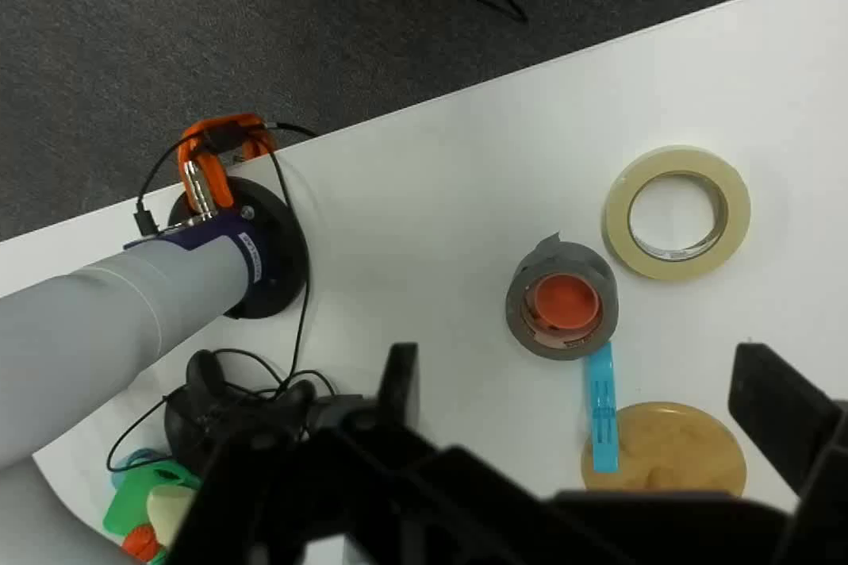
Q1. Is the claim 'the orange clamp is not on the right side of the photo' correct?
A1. yes

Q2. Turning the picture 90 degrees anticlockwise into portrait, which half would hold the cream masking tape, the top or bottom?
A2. top

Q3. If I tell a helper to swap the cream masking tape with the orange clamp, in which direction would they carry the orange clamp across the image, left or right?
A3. right

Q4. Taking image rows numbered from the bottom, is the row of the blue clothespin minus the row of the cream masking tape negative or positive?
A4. negative

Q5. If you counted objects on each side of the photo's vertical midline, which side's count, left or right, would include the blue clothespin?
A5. right

